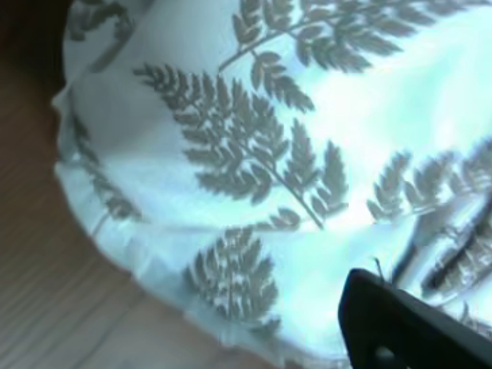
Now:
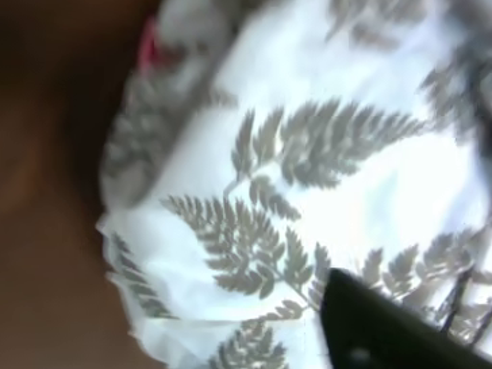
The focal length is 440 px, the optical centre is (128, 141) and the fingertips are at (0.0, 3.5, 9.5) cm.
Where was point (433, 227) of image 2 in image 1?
[480, 130]
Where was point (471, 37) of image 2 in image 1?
out of view
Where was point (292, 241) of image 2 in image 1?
[299, 137]
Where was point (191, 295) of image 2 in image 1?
[167, 196]
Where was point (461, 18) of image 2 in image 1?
out of view
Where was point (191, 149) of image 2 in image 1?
[180, 6]
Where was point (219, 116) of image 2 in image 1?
out of view
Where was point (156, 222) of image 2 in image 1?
[125, 97]
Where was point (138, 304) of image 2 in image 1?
[99, 202]
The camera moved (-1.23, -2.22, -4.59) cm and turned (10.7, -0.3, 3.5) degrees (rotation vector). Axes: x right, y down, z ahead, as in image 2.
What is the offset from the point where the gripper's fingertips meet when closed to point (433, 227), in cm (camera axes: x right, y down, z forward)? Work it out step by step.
Match in image 1: (480, 130)
Lens distortion: small
With the camera's turn undone = (480, 130) rotated by (-10.7, 0.3, -3.5) degrees = (488, 191)
Shift in x = 488 - 433 = 55 px
Pixels from centre = 488 - 128 = 360 px
Depth = (focal length × move right - pixels from centre × move ahead) / shift = (440 × (-1.23) - 360 × (-4.59)) / 55 = (-541.2 - (-1652.4)) / 55 = 1111.2 / 55 = 20.2 cm
Right of the camera ≈ 14.2 cm
Down from the camera ≈ 4.0 cm
Offset = (right, down, depth) - fingertips = (14.2, 4.0, 20.2) - (0.0, 3.5, 9.5) = (14.2, 0.5, 10.7) cm
Would the fingertips close on that exact spot? no
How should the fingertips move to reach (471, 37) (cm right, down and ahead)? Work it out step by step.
Match in image 1: out of view, so can't triangulate
Depth ≈ 21.7 cm
Right of the camera ≈ 17.1 cm
Down from the camera ≈ -5.2 cm
Offset = (right, down, depth) - fingertips = (17.1, -5.2, 21.7) - (0.0, 3.5, 9.5) = (17.1, -8.7, 12.2) cm
Would the fingertips close on that exact spot? no
